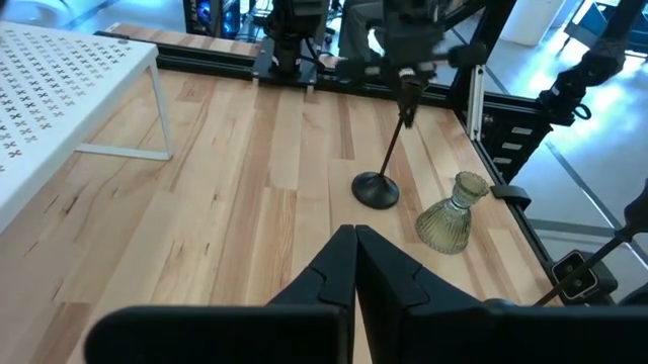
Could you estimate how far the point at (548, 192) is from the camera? 2.119 m
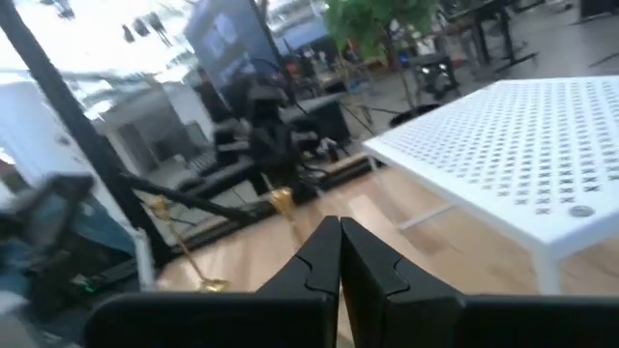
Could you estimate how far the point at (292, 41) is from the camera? 4.265 m
